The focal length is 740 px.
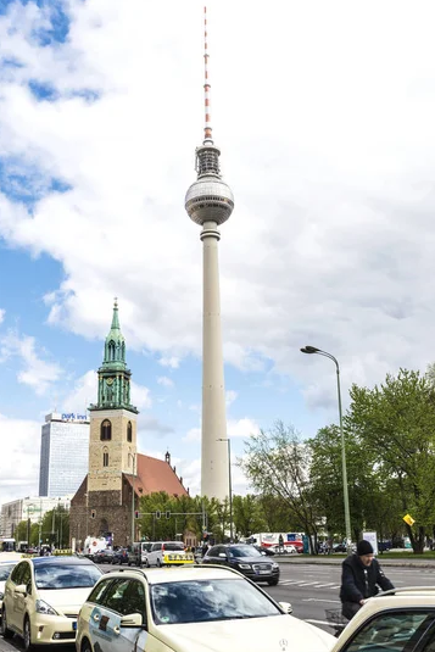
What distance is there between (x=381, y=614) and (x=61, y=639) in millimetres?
8936

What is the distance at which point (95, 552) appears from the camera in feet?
247

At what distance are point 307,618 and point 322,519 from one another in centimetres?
4724

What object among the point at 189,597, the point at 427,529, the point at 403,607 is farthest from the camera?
the point at 427,529

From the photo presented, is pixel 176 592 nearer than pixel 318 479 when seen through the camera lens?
Yes

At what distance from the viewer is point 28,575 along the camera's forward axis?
1311 centimetres

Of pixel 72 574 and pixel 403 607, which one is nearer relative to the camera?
pixel 403 607

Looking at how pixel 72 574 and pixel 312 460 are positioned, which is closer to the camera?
pixel 72 574

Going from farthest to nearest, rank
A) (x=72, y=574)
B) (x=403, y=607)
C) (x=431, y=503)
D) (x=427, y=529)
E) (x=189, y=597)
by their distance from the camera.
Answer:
1. (x=427, y=529)
2. (x=431, y=503)
3. (x=72, y=574)
4. (x=189, y=597)
5. (x=403, y=607)

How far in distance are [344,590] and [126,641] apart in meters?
2.47

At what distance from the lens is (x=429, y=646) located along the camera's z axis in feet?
12.6

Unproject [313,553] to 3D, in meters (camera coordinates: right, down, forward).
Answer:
(8.06, 19.11, 62.02)

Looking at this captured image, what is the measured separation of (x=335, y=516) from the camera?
2228 inches

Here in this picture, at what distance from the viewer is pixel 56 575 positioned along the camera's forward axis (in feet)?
42.7

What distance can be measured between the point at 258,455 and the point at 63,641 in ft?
163

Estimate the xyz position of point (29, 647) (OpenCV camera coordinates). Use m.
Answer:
(-3.13, 5.37, 12.30)

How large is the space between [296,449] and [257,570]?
34.3 meters

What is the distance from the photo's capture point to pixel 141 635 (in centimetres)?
706

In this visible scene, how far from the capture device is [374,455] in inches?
2112

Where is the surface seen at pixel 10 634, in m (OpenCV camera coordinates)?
(-4.05, 6.04, 14.43)

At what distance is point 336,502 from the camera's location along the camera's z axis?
56.5m

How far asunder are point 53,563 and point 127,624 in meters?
6.85

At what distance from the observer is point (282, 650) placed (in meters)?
6.20
